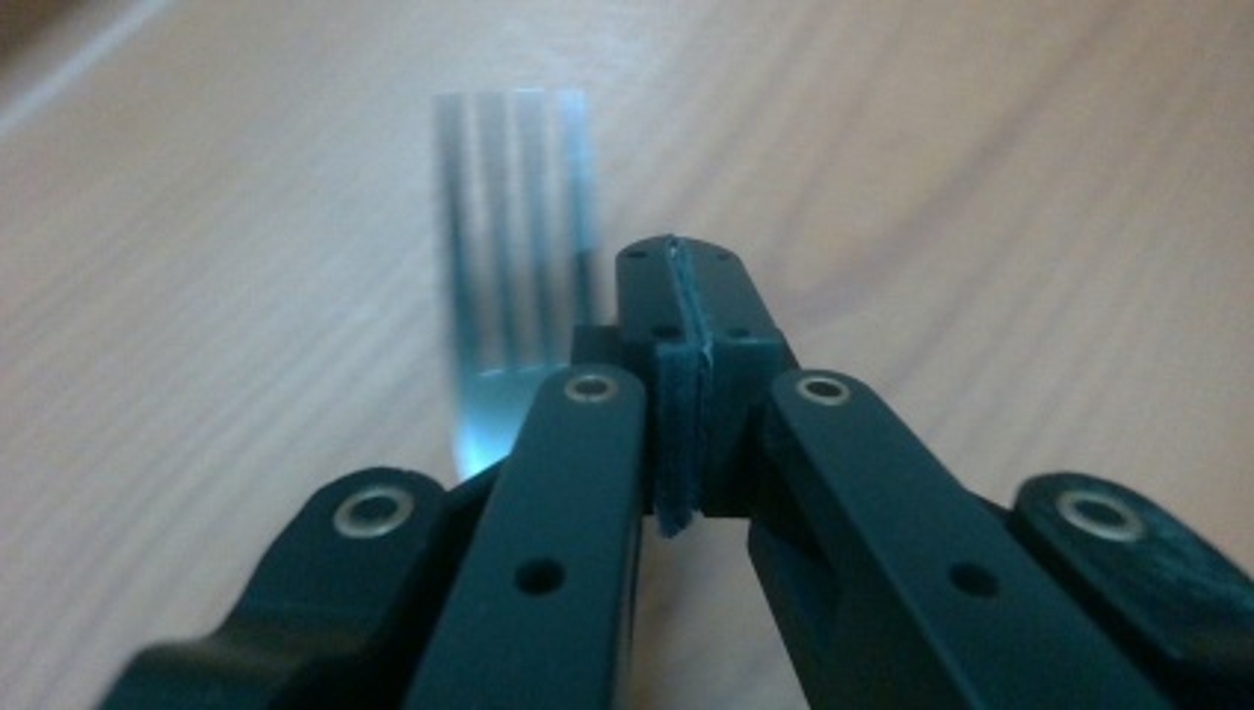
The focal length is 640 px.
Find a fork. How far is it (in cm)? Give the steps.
Position in the image: (510, 247)
Endpoints: (447, 285), (594, 274)
Size in the image = sqrt((594 - 447)^2 + (285 - 274)^2) = 147 px
Physical size: about 2.4 cm
Depth = focal length * physical size / size in the image = 640 * 2.4 / 147 = 10.4 cm
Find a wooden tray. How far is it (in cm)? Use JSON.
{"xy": [959, 193], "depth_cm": 12.5}
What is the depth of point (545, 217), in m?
0.11
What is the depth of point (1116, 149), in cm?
13.4
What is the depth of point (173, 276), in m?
0.10
